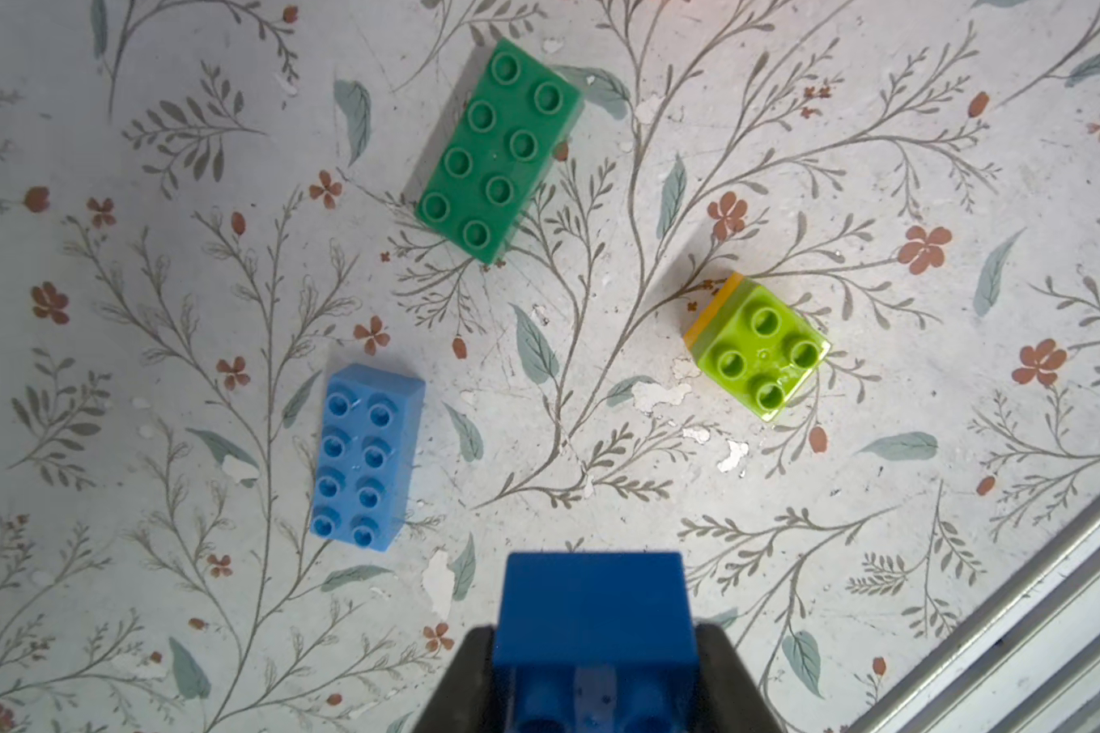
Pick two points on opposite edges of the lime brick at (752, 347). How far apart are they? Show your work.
Physical size ≈ 3.2 cm
Opposite edges: (721, 388), (787, 305)
Apparent size = √((787 − 721)² + (388 − 305)²) = 106 px
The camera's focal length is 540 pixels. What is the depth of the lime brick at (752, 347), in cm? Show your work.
Distance from the camera = focal length × physical size ÷ apparent size = 540 × 3.2 ÷ 106 = 16.3 cm
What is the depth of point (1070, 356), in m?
0.202
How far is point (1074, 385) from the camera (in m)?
0.204
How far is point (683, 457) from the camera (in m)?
0.220
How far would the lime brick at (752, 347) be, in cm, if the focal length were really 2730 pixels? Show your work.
Distance from the camera = focal length × physical size ÷ apparent size = 2730 × 3.2 ÷ 106 = 82.4 cm
